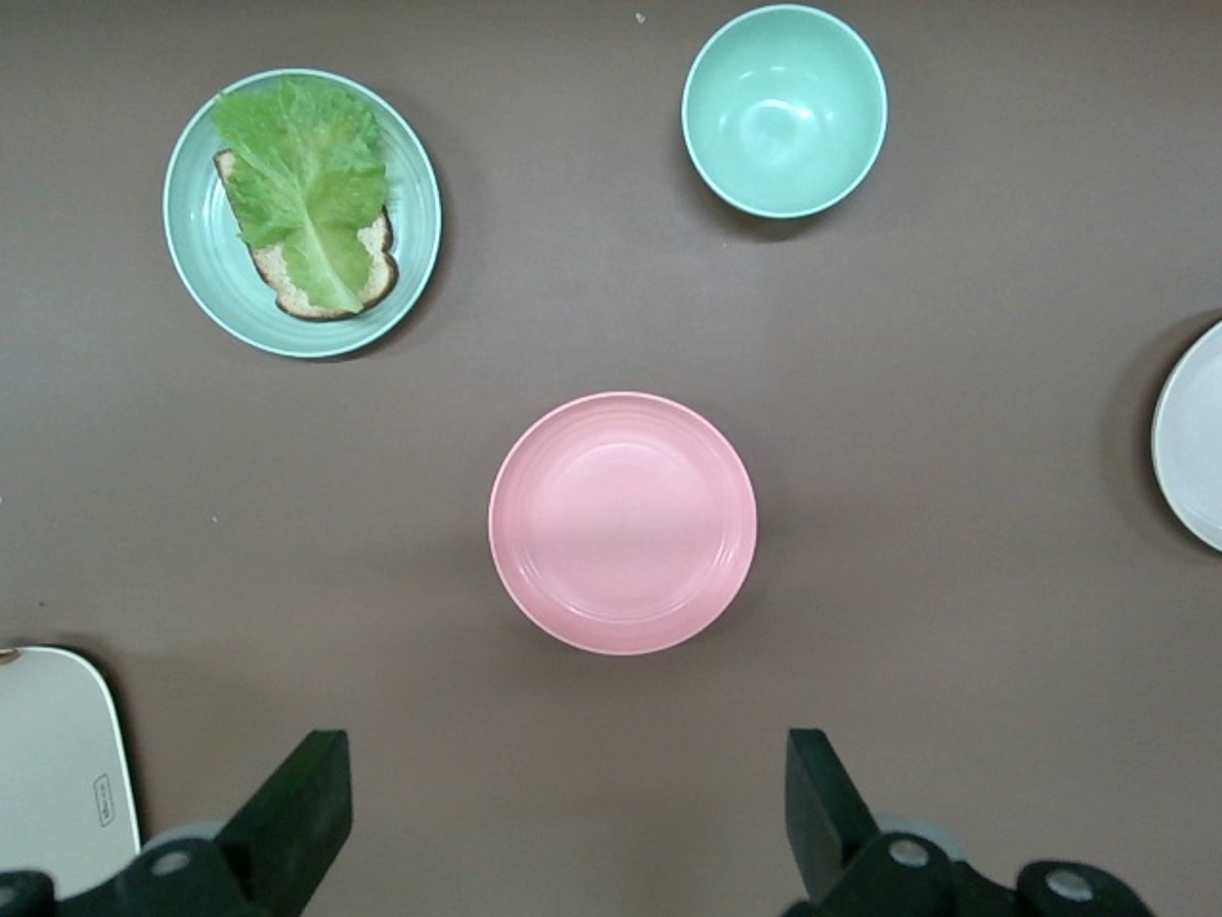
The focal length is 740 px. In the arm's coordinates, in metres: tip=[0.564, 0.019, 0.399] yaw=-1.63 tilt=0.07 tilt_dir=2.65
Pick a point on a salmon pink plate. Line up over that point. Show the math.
Salmon pink plate: at (623, 522)
Going straight down, the gripper lands at: (618, 470)
Offset right in the picture ~ 0.003 m
Offset up in the picture ~ -0.041 m
Picture right, in the arm's axes = (cos(yaw), sin(yaw)) = (cos(-1.63), sin(-1.63)) = (-0.059, -0.998)
Picture up, in the arm's axes = (-sin(yaw), cos(yaw)) = (0.998, -0.059)
Move = offset right * picture right + offset up * picture up = 0.003 * (-0.059, -0.998) + (-0.041) * (0.998, -0.059) = (-0.041, -0.001) m
Goal = tip + move = (0.564, 0.019) + (-0.041, -0.001) = (0.523, 0.018) m
Distance to move = sqrt((-0.041)**2 + (-0.001)**2) = 0.041 m
Lined up before moving (within 0.02 m)? 0.041 >= 0.02, so no
